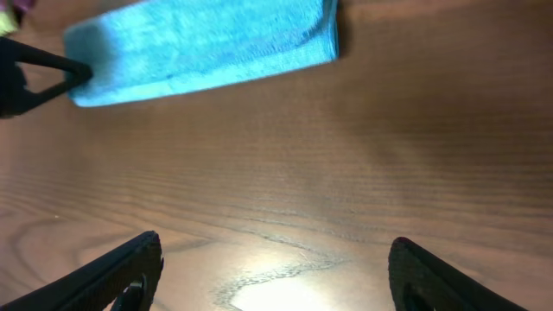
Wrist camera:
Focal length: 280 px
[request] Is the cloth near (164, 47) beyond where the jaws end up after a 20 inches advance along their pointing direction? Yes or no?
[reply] No
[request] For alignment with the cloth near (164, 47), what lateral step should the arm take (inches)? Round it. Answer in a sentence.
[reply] The side offset from the fingertips to the cloth near (164, 47) works out to 4 inches left.
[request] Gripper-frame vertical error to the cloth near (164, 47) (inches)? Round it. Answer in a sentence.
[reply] In the gripper's own frame, the vertical correction needed to align with the cloth near (164, 47) is 2 inches up.
